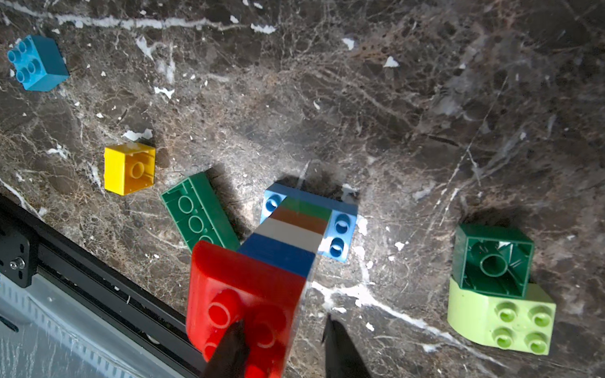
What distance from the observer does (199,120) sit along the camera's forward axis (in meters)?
0.206

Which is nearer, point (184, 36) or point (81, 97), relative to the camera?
point (184, 36)

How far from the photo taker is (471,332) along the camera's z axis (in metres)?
0.183

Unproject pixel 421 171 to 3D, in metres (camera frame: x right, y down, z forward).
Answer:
(0.075, -0.011, 0.181)

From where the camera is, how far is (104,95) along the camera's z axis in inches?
8.64

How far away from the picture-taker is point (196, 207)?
0.665 feet

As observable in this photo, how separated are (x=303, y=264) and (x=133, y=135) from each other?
0.194 metres

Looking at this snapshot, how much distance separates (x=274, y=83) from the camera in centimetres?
18.6

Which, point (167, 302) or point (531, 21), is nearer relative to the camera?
point (531, 21)

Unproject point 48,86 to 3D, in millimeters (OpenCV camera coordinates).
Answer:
(-226, -84, 222)

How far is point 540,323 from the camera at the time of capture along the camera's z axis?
0.168m

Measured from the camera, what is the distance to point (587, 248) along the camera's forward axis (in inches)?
6.78

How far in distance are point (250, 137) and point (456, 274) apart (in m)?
0.160

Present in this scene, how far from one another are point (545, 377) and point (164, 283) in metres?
0.298

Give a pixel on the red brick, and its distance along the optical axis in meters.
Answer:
[234, 284], 0.095 meters

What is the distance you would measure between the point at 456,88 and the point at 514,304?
12.1cm

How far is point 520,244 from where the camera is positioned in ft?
0.527

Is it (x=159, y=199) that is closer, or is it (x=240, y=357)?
(x=240, y=357)
